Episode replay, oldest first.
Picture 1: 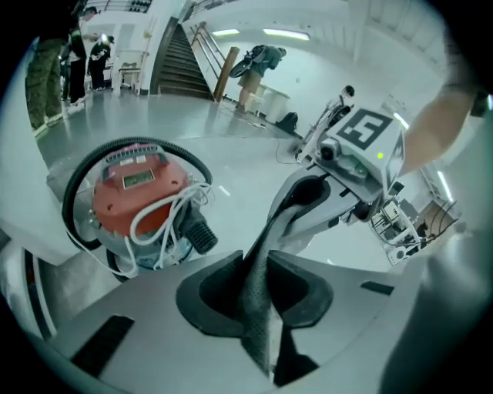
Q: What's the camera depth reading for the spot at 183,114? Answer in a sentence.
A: From the viewpoint of this photo, the spot at 183,114 is 877 mm away.
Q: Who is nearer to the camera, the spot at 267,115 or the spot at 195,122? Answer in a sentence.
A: Out of the spot at 267,115 and the spot at 195,122, closest to the camera is the spot at 195,122.
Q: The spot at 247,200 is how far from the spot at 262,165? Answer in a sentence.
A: The spot at 247,200 lies at a distance from the spot at 262,165 of about 653 mm.
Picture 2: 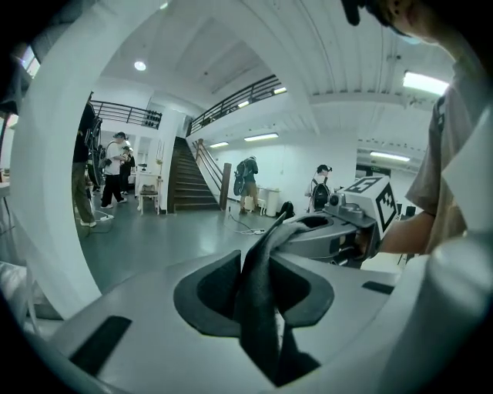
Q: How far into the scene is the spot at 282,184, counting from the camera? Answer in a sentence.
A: Seen from the camera, the spot at 282,184 lies at a depth of 3239 mm.
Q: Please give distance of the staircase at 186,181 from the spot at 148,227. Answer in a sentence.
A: The distance from the staircase at 186,181 to the spot at 148,227 is 1927 mm.
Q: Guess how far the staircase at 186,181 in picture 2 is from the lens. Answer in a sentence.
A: The staircase at 186,181 in picture 2 sits 3047 mm from the camera.
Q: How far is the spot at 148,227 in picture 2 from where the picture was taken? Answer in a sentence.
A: The depth of the spot at 148,227 in picture 2 is 1355 mm.
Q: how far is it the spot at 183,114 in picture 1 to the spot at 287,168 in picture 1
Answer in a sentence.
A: The Euclidean distance from the spot at 183,114 in picture 1 to the spot at 287,168 in picture 1 measures 1462 mm.
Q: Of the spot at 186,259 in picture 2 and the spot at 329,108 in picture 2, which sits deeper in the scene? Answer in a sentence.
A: Between the spot at 186,259 in picture 2 and the spot at 329,108 in picture 2, the greater distance from the camera belongs to the spot at 329,108 in picture 2.
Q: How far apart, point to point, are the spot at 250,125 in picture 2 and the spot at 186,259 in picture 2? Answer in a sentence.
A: Measured in 3D, the distance from the spot at 250,125 in picture 2 to the spot at 186,259 in picture 2 is 3285 mm.
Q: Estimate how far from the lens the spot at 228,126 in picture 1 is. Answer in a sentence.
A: The spot at 228,126 in picture 1 has a depth from the camera of 1039 mm.
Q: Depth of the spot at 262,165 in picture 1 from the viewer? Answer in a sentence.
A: As far as I can tell, the spot at 262,165 in picture 1 is 1359 mm from the camera.
